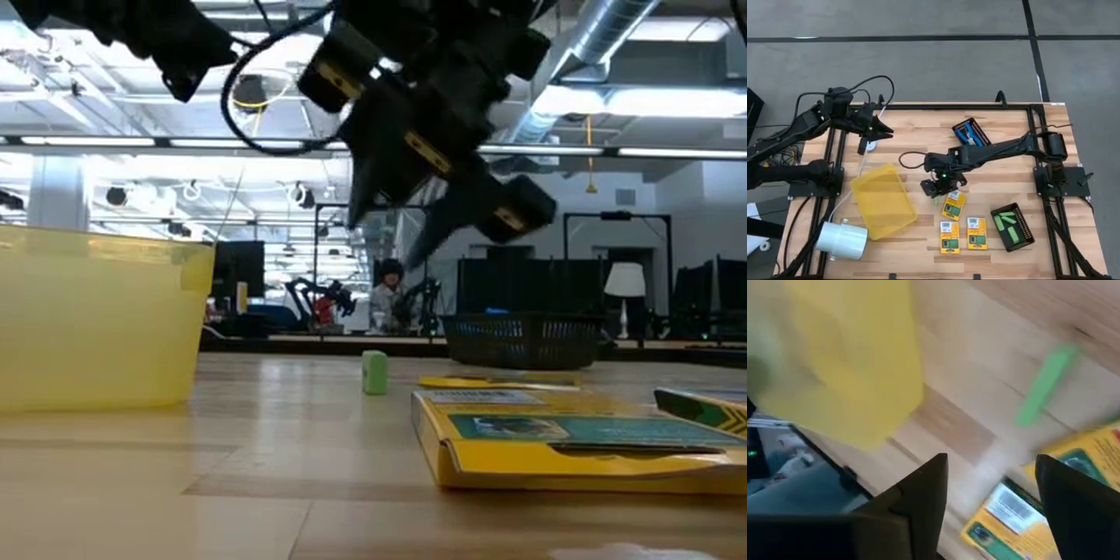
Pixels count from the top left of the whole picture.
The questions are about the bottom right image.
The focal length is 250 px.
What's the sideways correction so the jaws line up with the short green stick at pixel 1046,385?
Looks like 4.1 centimeters to the right.
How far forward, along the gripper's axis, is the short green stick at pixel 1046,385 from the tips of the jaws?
6.9 centimeters or so.
